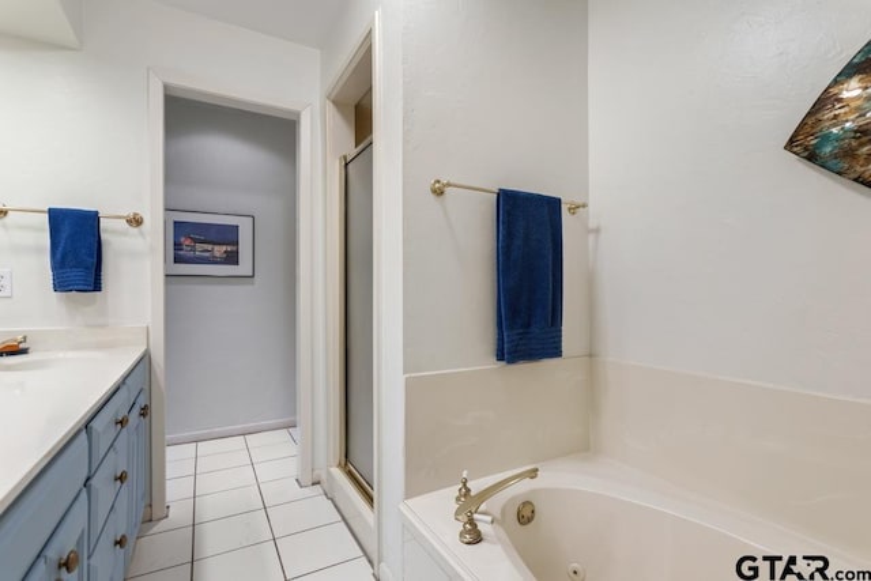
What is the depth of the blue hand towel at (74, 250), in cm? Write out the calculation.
Opposite edges: (73, 208), (77, 292)
Real size ≈ 35.4 cm
Apparent size = sqrt((77 - 73)^2 + (292 - 208)^2) = 84 px
Focal length ≈ 400 px
Depth = focal length * real size / apparent size = 400 * 35.4 / 84 = 168.6 cm
